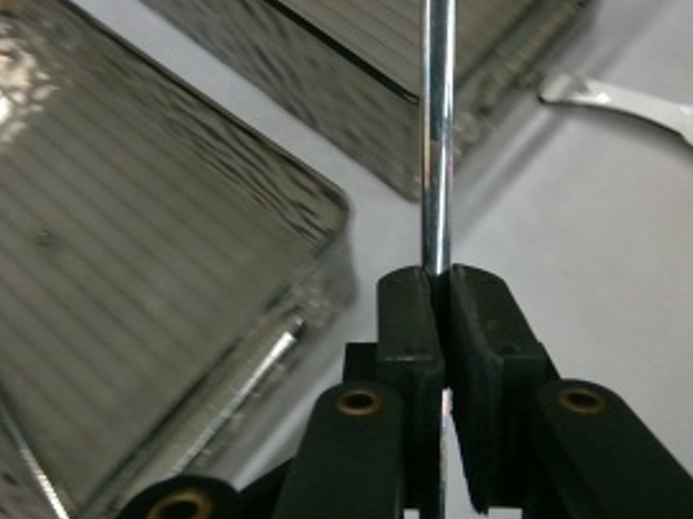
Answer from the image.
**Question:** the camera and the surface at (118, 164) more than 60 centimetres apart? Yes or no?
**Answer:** no

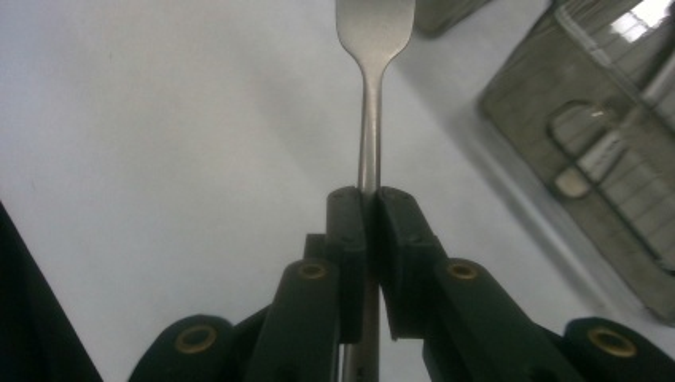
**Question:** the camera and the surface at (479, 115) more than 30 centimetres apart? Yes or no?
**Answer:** no

